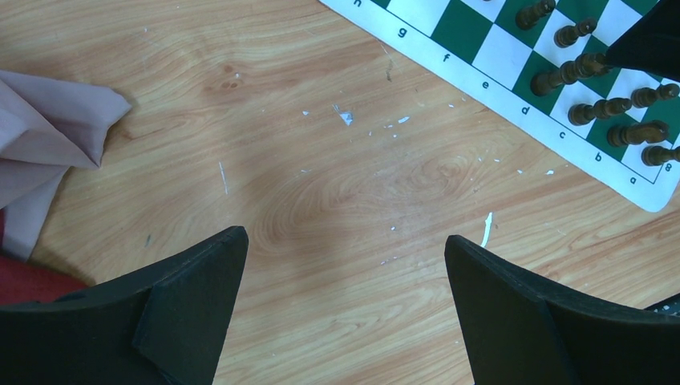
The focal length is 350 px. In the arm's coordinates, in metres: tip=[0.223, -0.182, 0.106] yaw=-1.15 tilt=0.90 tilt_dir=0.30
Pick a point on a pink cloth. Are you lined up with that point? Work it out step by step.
Pink cloth: at (60, 114)
Where the gripper would land if it went straight down: (325, 223)
Offset right in the image ≈ -0.160 m
Offset up in the image ≈ 0.064 m
Image right, in the arm's axes = (cos(yaw), sin(yaw)) = (cos(-1.15), sin(-1.15)) = (0.408, -0.913)
Image up, in the arm's axes = (-sin(yaw), cos(yaw)) = (0.913, 0.408)
Move = offset right × image right + offset up × image up = -0.160 × (0.408, -0.913) + 0.064 × (0.913, 0.408) = (-0.007, 0.172) m
Target = tip + move = (0.223, -0.182) + (-0.007, 0.172) = (0.216, -0.010) m
Distance to move = √((-0.007)² + 0.172²) = 0.172 m
Lined up (within 0.02 m)? 0.172 ≥ 0.02, so no
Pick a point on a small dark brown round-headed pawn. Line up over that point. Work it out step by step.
Small dark brown round-headed pawn: at (570, 32)
Where the gripper would land if it went straight down: (325, 223)
Offset right in the image ≈ 0.178 m
Offset up in the image ≈ 0.145 m
Image right, in the arm's axes = (cos(yaw), sin(yaw)) = (cos(-1.15), sin(-1.15)) = (0.408, -0.913)
Image up, in the arm's axes = (-sin(yaw), cos(yaw)) = (0.913, 0.408)
Move = offset right × image right + offset up × image up = 0.178 × (0.408, -0.913) + 0.145 × (0.913, 0.408) = (0.205, -0.103) m
Target = tip + move = (0.223, -0.182) + (0.205, -0.103) = (0.428, -0.285) m
Distance to move = √(0.205² + (-0.103)²) = 0.229 m
Lined up to begin with (within 0.02 m)? 0.229 ≥ 0.02, so no
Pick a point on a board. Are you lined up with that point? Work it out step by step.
Board: at (459, 36)
Where the gripper would land if it went straight down: (325, 223)
Offset right in the image ≈ 0.094 m
Offset up in the image ≈ 0.140 m
Image right, in the arm's axes = (cos(yaw), sin(yaw)) = (cos(-1.15), sin(-1.15)) = (0.408, -0.913)
Image up, in the arm's axes = (-sin(yaw), cos(yaw)) = (0.913, 0.408)
Move = offset right × image right + offset up × image up = 0.094 × (0.408, -0.913) + 0.140 × (0.913, 0.408) = (0.166, -0.029) m
Target = tip + move = (0.223, -0.182) + (0.166, -0.029) = (0.389, -0.211) m
Distance to move = √(0.166² + (-0.029)²) = 0.169 m
Lined up (within 0.02 m)? 0.169 ≥ 0.02, so no
